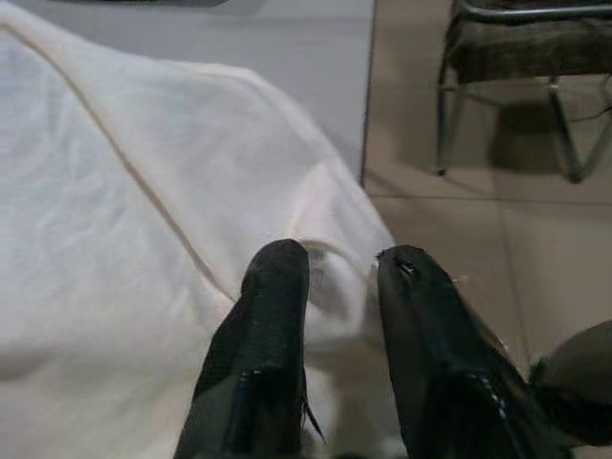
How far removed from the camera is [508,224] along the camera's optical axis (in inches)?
39.37

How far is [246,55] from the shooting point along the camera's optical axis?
0.907ft

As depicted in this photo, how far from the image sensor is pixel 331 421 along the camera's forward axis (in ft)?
0.328

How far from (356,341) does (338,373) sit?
1.1 cm

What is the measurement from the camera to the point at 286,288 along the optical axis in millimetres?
74

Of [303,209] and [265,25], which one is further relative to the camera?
[265,25]

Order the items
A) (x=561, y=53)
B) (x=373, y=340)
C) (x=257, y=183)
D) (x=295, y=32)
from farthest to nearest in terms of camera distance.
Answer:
(x=561, y=53) > (x=295, y=32) > (x=257, y=183) > (x=373, y=340)

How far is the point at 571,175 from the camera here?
1.075m

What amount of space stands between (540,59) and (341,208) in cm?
97.2

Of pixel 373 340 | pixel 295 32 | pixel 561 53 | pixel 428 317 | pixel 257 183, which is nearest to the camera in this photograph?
pixel 428 317

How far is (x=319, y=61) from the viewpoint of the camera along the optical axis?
0.262 meters

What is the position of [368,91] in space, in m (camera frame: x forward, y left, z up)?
(0.230, -0.037, 0.084)

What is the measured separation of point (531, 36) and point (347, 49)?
78.9 centimetres

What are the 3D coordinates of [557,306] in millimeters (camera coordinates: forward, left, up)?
(859, -565, -170)

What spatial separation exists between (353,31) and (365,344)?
26.2 centimetres

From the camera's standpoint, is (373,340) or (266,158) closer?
(373,340)

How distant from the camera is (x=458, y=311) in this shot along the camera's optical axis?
2.68 inches

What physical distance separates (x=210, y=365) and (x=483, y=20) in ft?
3.377

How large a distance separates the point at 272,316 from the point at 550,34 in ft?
3.387

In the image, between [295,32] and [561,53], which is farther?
[561,53]

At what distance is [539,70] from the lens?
871mm

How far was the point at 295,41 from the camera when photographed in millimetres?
287

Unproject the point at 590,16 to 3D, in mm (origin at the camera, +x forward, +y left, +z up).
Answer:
(820, -611, 463)
